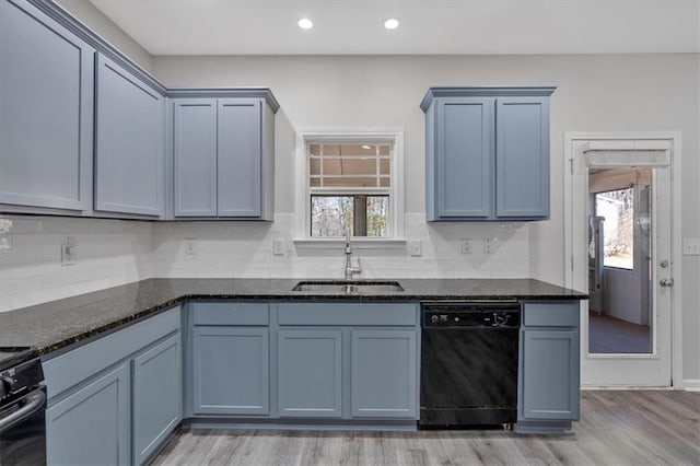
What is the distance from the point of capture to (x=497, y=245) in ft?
10.6

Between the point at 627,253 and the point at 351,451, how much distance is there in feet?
8.98

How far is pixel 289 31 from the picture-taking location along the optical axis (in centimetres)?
291

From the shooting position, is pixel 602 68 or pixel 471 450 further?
pixel 602 68

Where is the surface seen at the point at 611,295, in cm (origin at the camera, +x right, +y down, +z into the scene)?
(218, 52, 326)

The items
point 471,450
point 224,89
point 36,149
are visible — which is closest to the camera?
point 36,149

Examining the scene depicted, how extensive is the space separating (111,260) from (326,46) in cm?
228

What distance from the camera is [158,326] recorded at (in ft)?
7.00

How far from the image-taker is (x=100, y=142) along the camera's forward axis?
2.09 m

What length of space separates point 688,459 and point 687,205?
2.00 meters

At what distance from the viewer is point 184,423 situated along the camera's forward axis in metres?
2.56

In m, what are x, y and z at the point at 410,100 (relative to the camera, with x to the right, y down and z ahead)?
(0.51, -1.11, 3.25)

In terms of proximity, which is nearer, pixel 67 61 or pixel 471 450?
pixel 67 61

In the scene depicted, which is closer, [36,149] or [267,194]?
[36,149]

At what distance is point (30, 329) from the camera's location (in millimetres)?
1581

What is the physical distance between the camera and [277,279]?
10.4ft

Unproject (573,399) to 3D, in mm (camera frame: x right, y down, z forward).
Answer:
(1404, 1047, 2453)

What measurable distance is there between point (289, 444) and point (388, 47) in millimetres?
2958

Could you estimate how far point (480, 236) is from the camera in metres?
3.23

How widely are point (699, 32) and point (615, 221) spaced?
1508 millimetres

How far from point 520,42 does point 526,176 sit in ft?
3.64

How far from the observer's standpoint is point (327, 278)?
3.26 meters

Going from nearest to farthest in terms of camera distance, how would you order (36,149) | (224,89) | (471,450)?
1. (36,149)
2. (471,450)
3. (224,89)
